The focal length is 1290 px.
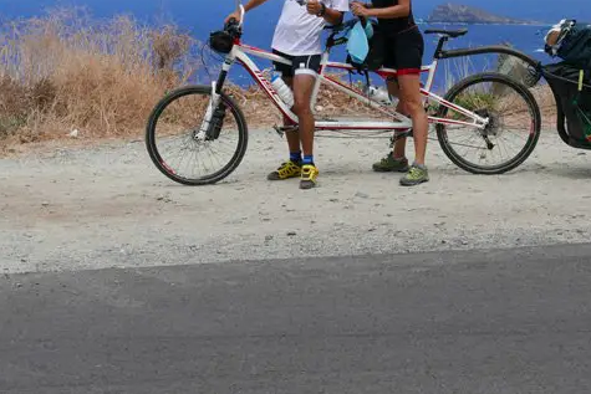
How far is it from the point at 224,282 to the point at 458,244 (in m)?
1.72

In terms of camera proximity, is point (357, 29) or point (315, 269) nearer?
point (315, 269)

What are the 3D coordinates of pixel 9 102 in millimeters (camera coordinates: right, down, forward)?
(-3132, -1036, 14076)

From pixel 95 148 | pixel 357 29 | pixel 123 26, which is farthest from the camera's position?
pixel 123 26

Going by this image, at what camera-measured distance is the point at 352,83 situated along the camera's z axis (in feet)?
35.0

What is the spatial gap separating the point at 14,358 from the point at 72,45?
9047 mm

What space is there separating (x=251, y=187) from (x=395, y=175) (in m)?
1.23

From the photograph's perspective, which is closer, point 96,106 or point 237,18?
point 237,18

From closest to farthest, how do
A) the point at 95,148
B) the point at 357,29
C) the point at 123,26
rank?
the point at 357,29 < the point at 95,148 < the point at 123,26

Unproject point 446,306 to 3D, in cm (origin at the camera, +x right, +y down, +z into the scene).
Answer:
(82, 60, 705)

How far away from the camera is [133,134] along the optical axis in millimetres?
13540

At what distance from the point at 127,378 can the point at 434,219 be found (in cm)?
371

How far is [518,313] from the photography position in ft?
22.7

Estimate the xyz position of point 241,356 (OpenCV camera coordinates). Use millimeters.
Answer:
(-261, 778, 6296)

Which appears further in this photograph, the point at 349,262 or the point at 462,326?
the point at 349,262

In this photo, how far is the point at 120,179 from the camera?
10966 millimetres

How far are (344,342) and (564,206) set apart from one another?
354 cm

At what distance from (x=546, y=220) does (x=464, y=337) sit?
2757 millimetres

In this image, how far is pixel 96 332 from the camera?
6.69 m

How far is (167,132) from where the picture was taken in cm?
1055

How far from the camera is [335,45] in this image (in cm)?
1028

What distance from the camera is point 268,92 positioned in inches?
410

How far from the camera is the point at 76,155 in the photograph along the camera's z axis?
40.3 feet
